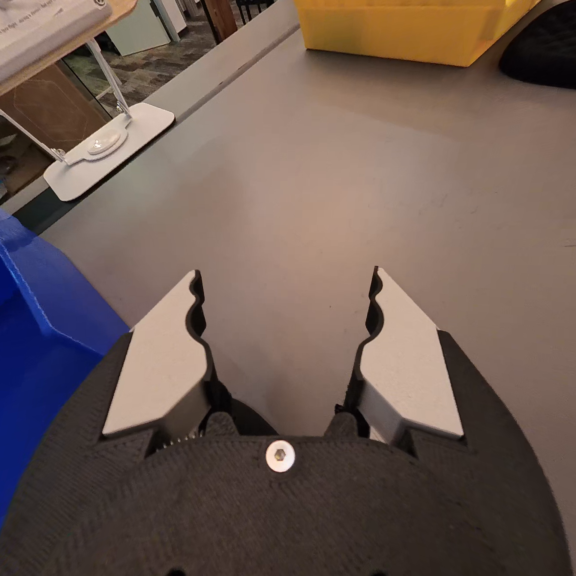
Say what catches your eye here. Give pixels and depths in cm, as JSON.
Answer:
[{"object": "silver hex screw", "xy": [280, 456], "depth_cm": 5.3}]

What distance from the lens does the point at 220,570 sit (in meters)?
0.037

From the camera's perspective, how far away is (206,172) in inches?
12.25

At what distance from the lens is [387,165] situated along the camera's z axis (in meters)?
0.238

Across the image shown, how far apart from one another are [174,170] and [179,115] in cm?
15.5

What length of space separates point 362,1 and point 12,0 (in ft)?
1.249

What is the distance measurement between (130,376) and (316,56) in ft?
1.666

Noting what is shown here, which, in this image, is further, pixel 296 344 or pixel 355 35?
pixel 355 35

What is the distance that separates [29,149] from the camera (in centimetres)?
214.4

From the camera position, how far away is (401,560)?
38mm

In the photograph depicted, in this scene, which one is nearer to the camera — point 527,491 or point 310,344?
point 527,491

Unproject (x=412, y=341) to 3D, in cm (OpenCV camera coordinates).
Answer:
(4.2, 1.8, 8.2)

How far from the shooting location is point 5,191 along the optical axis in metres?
2.005

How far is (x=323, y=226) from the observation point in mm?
223

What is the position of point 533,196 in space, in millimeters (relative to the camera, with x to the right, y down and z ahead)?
(187, -69, 184)

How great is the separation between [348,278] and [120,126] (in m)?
0.511

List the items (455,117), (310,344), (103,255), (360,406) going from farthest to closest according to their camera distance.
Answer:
(103,255)
(455,117)
(310,344)
(360,406)

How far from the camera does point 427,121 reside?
25.1 centimetres
